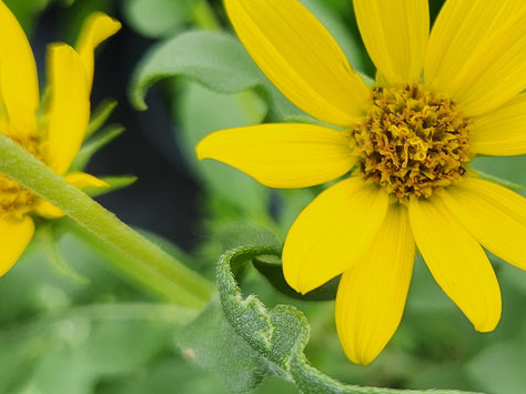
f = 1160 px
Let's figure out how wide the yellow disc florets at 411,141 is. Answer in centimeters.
1.5
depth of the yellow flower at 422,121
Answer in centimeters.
16.2
